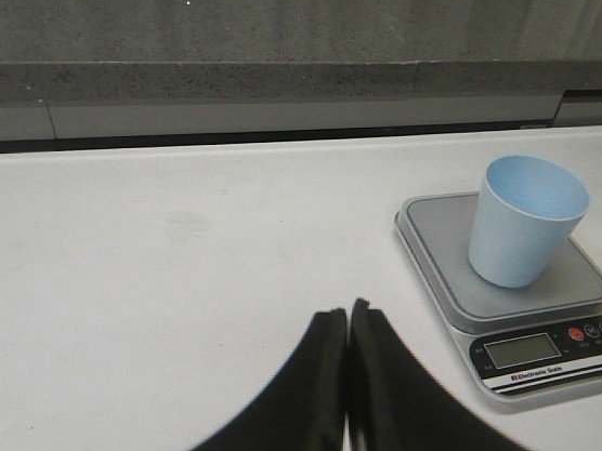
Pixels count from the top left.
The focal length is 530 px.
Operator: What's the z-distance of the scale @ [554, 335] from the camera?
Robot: roughly 15.9 inches
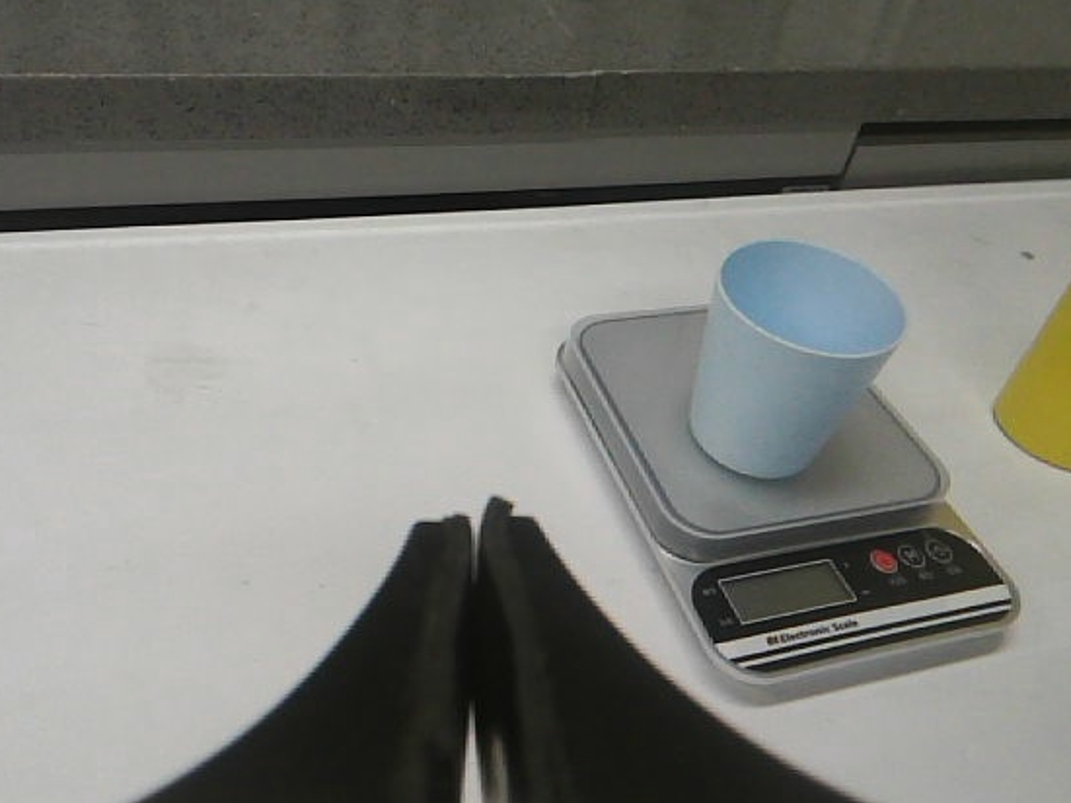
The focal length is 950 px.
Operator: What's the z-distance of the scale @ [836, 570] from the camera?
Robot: roughly 15.8 inches
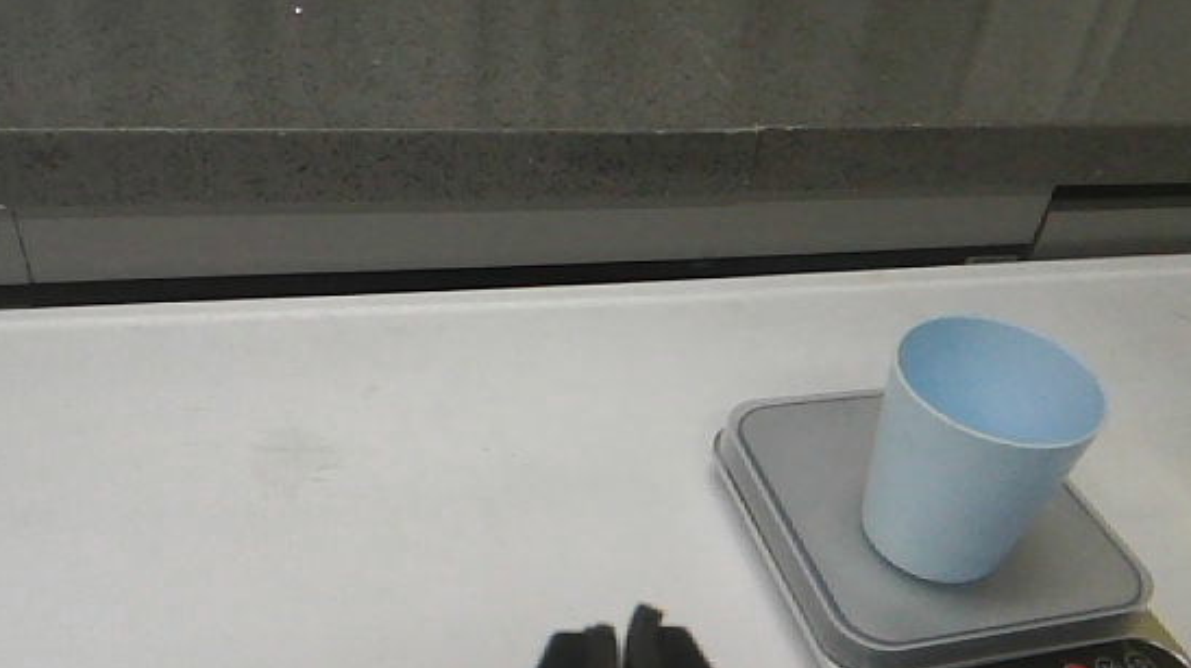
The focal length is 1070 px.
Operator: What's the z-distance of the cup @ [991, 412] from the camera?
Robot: roughly 16.6 inches
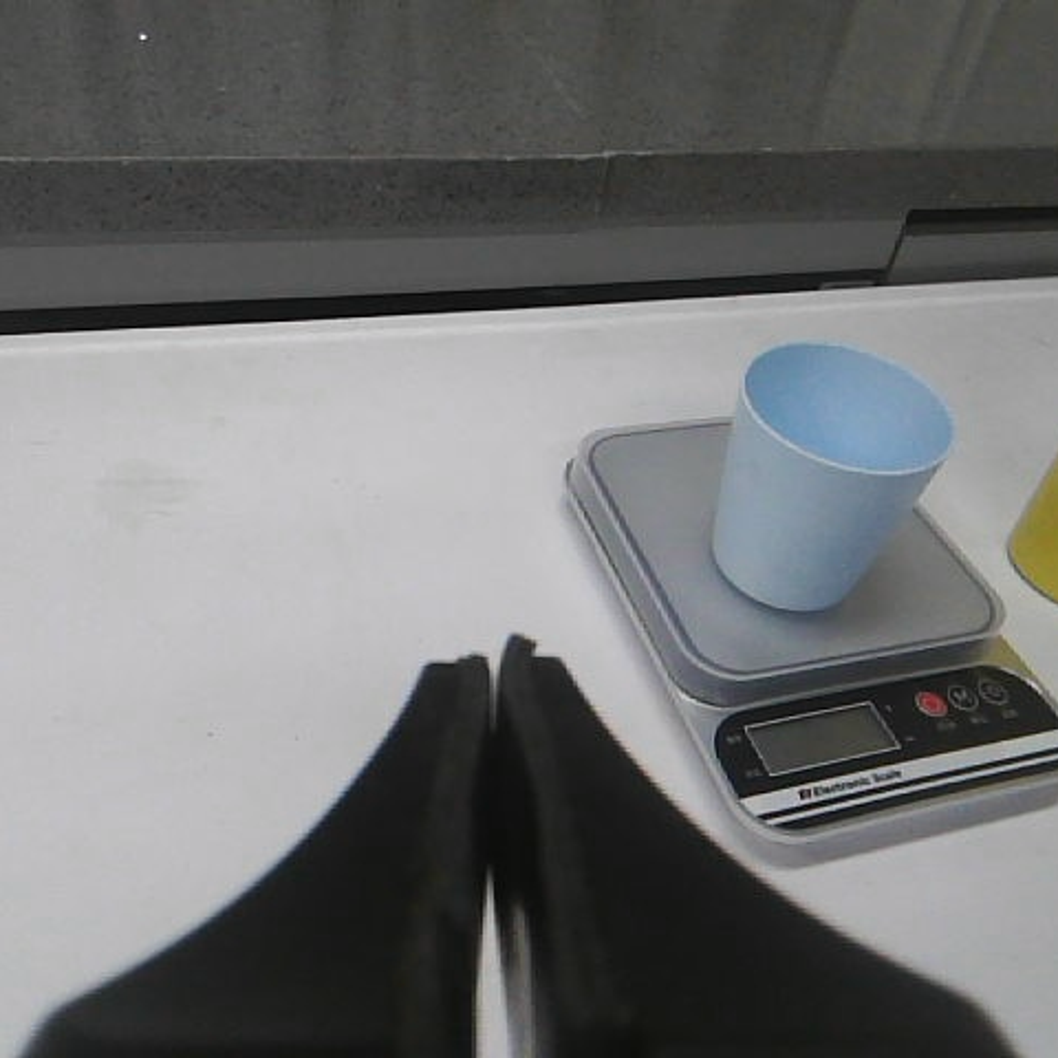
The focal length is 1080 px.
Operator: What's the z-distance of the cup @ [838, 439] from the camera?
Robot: roughly 16.7 inches
